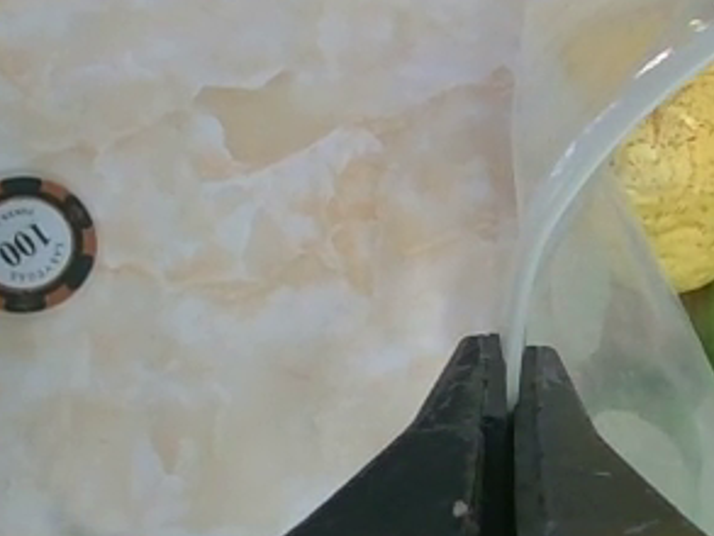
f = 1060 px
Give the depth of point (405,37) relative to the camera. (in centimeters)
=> 34.6 cm
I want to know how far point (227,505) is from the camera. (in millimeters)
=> 323 mm
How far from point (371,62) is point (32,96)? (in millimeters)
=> 103 mm
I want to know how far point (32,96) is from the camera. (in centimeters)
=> 32.9 cm
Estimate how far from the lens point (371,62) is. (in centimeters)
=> 34.3 cm
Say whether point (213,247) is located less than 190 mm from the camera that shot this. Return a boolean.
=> false
